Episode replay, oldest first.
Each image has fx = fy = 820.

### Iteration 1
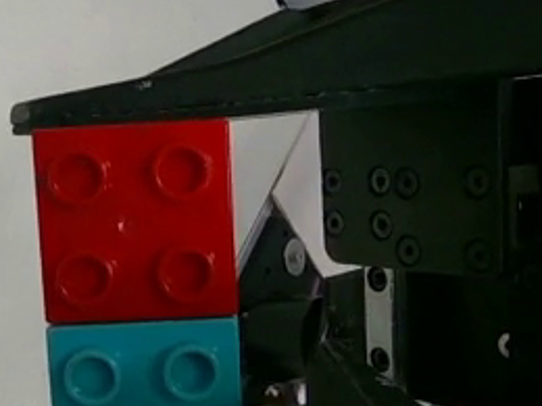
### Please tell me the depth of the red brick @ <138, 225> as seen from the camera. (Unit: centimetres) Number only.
12.9

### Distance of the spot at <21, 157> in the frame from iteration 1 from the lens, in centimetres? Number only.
44.0

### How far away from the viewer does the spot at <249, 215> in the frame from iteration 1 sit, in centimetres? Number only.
62.1


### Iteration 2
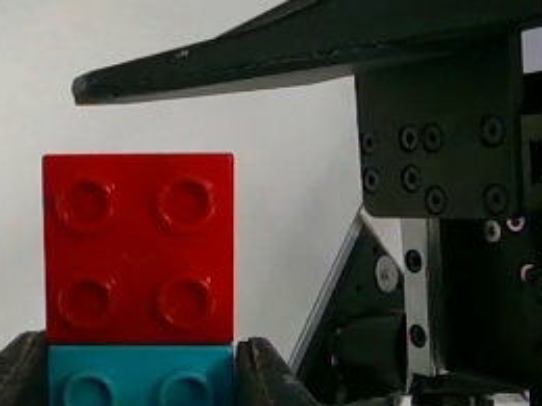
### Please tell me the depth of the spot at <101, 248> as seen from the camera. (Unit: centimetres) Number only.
12.9

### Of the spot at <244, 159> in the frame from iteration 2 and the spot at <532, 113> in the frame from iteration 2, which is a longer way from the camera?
spot at <244, 159> in the frame from iteration 2

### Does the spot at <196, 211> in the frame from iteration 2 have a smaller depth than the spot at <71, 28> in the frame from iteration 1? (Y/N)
Y.


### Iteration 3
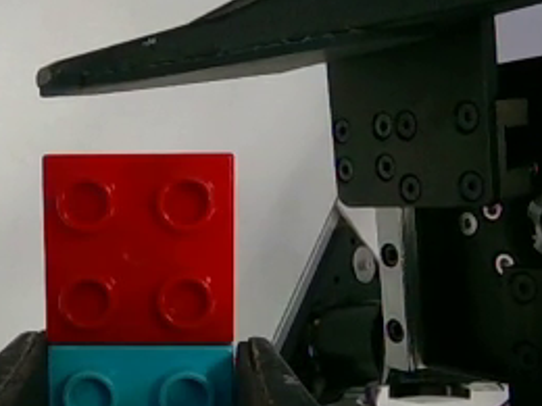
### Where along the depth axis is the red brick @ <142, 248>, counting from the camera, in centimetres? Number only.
13.0

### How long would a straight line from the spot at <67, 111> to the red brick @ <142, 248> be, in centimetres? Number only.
36.3

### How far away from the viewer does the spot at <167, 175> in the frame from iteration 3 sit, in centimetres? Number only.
13.0


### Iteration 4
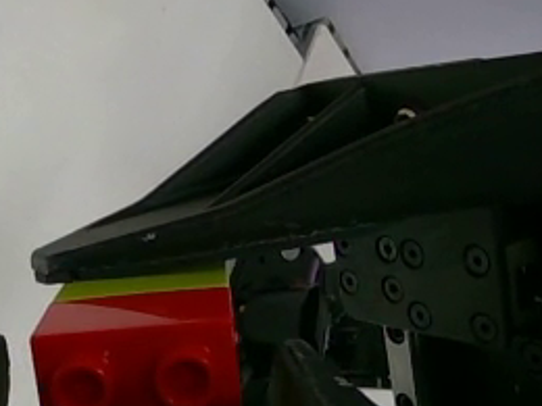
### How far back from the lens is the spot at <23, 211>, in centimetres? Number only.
43.7

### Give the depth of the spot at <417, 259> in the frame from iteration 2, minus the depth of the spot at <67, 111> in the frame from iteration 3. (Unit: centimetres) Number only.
-25.9

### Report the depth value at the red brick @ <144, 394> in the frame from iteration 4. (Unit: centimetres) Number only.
12.4

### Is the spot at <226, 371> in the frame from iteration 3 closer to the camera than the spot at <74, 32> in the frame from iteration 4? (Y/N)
Y.

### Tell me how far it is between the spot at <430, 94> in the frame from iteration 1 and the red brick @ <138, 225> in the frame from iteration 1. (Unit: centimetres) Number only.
5.6

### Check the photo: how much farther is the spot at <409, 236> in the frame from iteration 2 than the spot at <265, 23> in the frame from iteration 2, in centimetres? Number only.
5.1

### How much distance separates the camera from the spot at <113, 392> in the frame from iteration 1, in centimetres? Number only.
12.6

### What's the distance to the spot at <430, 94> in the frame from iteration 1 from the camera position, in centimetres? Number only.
14.7

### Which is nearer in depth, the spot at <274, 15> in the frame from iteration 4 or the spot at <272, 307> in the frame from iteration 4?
spot at <272, 307> in the frame from iteration 4

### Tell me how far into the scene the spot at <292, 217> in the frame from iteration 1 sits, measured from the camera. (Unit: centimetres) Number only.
66.9

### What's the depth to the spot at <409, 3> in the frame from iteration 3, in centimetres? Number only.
15.2

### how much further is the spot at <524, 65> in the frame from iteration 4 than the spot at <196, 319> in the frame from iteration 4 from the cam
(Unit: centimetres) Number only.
2.7

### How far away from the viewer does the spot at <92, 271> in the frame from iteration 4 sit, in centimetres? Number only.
15.2

